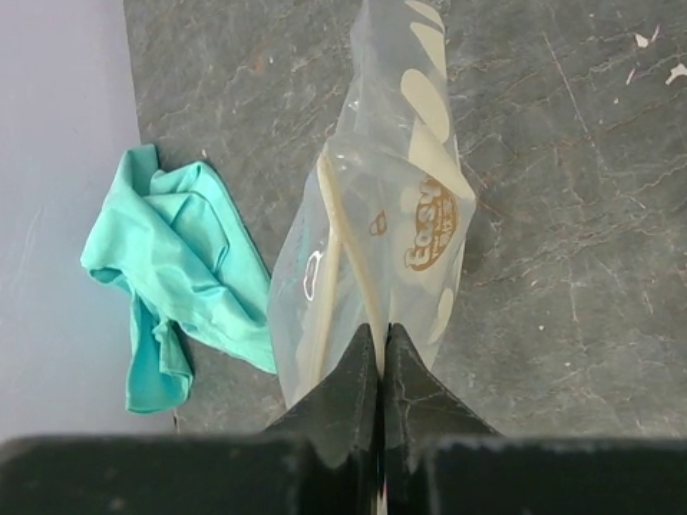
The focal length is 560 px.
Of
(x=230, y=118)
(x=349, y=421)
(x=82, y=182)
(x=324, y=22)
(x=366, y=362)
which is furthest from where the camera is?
(x=82, y=182)

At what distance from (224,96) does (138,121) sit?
0.197 meters

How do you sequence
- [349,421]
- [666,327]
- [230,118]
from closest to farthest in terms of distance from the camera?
[349,421]
[666,327]
[230,118]

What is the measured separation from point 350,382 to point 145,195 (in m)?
0.565

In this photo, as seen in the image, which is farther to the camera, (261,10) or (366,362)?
(261,10)

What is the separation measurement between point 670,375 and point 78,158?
0.700 m

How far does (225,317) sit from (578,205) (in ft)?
1.185

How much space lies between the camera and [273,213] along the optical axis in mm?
513

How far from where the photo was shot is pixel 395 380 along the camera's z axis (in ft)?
0.333

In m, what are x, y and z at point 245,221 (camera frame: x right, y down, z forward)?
(-0.092, -0.034, 0.548)

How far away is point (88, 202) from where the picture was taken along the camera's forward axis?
29.02 inches

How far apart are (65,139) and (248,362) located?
0.386 m

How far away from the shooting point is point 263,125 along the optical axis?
50.8cm

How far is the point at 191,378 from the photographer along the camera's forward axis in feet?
2.193

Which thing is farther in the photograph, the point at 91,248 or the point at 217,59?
the point at 91,248

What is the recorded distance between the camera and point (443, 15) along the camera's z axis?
0.352 metres

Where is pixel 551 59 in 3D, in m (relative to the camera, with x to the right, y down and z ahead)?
(0.116, -0.110, 0.304)

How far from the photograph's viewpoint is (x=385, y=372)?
10.9cm

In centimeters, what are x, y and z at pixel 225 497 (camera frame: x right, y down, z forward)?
(-0.7, 1.4, 3.3)

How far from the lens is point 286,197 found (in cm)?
49.6

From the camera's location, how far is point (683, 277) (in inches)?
10.46

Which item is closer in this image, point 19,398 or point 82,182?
point 19,398

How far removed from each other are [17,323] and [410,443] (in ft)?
2.379
